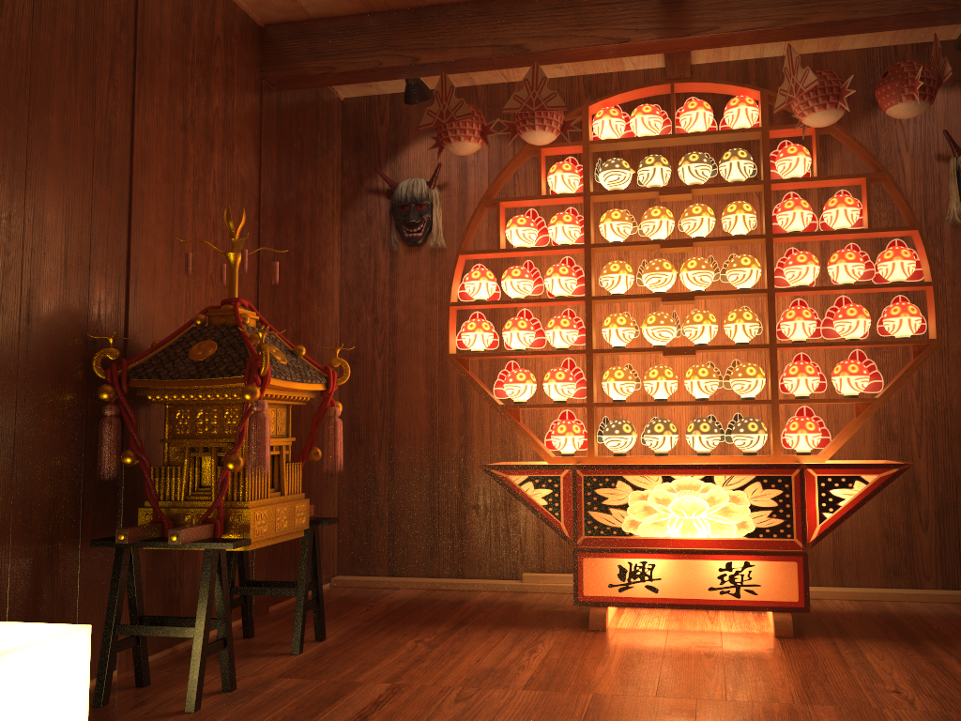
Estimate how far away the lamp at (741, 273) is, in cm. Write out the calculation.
Edges: (721, 271), (761, 271)
Physical span ≈ 16.6 cm
Apparent span = 761 - 721 = 40 px
Focal length ≈ 830 px
Distance from the camera = focal length · physical span / apparent span = 830 · 16.6 / 40 = 344.5 cm
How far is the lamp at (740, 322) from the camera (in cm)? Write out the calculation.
Edges: (727, 336), (756, 314)
Physical span ≈ 14.8 cm
Apparent span = √((756 - 727)² + (336 - 314)²) = 36 px
Distance from the camera = focal length · physical span / apparent span = 830 · 14.8 / 36 = 341.2 cm
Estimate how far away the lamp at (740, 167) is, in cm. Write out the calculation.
Edges: (718, 166), (756, 166)
Physical span ≈ 15.8 cm
Apparent span = 756 - 718 = 38 px
Distance from the camera = focal length · physical span / apparent span = 830 · 15.8 / 38 = 345.1 cm
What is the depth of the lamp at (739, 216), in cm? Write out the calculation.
Edges: (720, 218), (757, 218)
Physical span ≈ 14.7 cm
Apparent span = 757 - 720 = 37 px
Distance from the camera = focal length · physical span / apparent span = 830 · 14.7 / 37 = 329.8 cm
